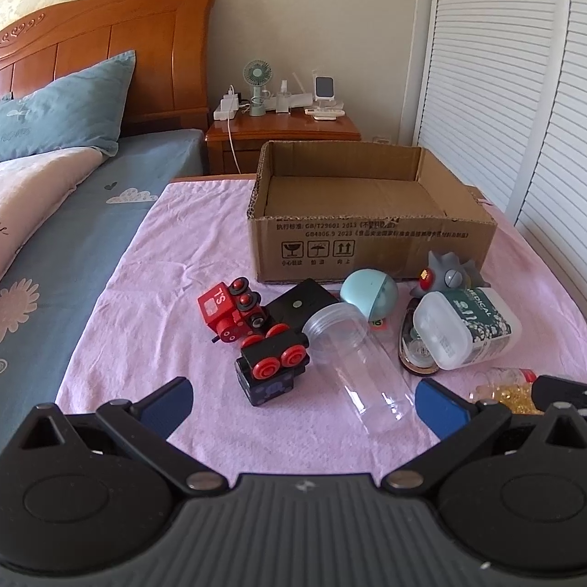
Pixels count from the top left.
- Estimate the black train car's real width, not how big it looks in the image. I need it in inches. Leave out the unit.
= 2.2
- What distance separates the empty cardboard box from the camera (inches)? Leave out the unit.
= 12.5
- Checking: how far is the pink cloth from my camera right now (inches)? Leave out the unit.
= 13.3
